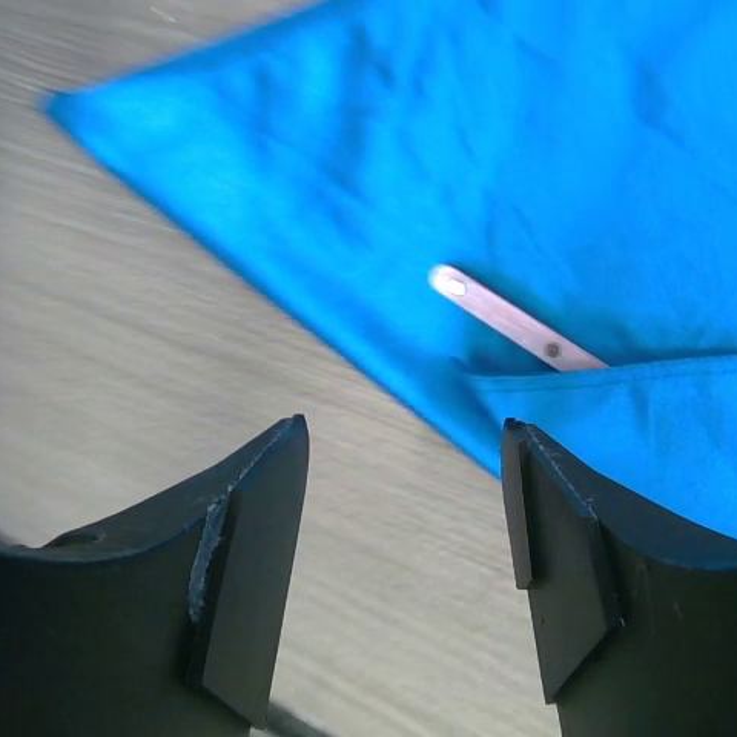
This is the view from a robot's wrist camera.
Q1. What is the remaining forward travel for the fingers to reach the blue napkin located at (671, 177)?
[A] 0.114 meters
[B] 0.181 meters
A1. [A] 0.114 meters

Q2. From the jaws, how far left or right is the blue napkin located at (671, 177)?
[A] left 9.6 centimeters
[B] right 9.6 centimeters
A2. [B] right 9.6 centimeters

